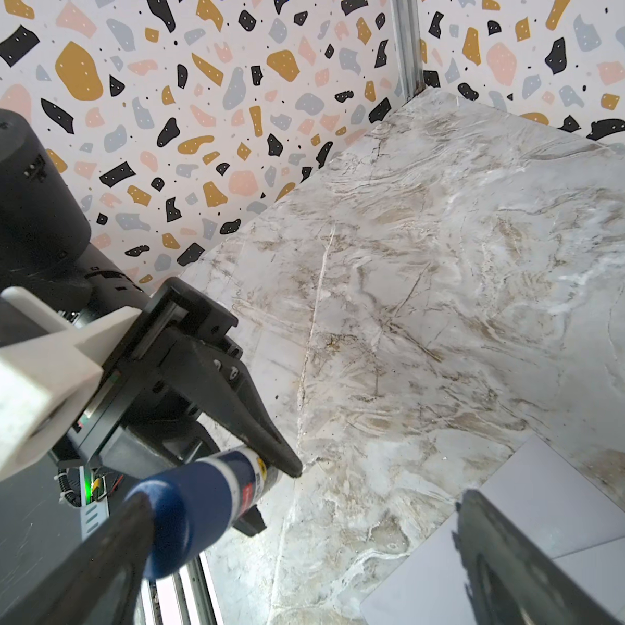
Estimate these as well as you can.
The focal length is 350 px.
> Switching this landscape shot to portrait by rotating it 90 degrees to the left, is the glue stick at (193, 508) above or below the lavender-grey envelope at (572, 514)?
below
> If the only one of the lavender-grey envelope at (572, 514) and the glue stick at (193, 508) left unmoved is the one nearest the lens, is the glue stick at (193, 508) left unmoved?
yes
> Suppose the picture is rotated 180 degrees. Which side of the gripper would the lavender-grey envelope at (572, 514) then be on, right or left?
left
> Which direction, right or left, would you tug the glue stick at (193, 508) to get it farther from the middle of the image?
left
